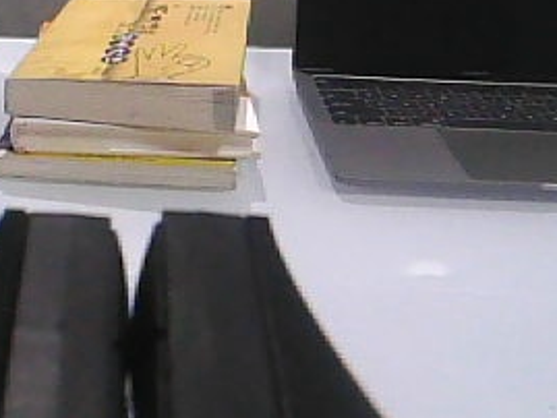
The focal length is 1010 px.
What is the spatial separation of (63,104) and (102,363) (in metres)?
0.538

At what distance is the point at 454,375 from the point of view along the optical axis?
486 millimetres

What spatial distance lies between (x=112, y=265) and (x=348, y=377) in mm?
27

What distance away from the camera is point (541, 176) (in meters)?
0.675

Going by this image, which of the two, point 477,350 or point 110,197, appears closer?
point 477,350

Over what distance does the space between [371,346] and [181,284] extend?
15.99 inches

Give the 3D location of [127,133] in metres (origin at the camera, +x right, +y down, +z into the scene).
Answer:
(-0.092, -0.045, 0.620)

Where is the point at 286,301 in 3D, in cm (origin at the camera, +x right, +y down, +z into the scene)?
(0.1, 0.9, 10.1)

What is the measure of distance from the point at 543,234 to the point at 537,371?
14.2 cm

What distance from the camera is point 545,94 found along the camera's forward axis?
82.4cm

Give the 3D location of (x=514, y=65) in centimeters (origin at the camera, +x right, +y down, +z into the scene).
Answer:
(18.9, -11.7, 84.8)

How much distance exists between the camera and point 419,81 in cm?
82.5

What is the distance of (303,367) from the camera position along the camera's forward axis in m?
0.092

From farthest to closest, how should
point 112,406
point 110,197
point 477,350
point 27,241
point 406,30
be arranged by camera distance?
point 406,30, point 110,197, point 477,350, point 27,241, point 112,406

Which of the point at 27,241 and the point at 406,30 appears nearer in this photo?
the point at 27,241

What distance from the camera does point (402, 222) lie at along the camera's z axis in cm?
61.8

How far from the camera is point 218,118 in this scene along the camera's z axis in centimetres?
61.7

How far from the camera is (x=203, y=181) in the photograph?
0.628 m

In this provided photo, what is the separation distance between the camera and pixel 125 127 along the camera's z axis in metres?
0.617

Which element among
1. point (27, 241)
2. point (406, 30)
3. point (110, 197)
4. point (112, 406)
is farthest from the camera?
point (406, 30)

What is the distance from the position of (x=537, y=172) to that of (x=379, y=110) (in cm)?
12.7

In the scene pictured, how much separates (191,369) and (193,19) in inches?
26.33

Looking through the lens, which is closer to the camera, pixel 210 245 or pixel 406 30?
pixel 210 245
